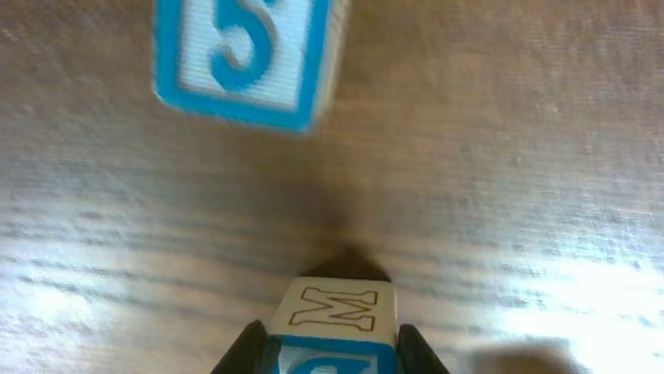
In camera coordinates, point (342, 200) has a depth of 4.4 in.
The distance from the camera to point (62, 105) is 4.5 in.
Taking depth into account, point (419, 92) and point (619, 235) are 2.6 in apart.
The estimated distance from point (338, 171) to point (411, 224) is 1.0 in.
